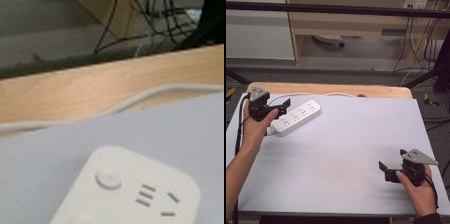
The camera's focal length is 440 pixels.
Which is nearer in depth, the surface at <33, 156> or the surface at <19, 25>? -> surface at <33, 156>
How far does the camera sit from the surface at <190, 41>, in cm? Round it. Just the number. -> 164
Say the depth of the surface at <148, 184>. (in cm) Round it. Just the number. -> 27
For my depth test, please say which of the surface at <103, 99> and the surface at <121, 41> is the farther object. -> surface at <121, 41>
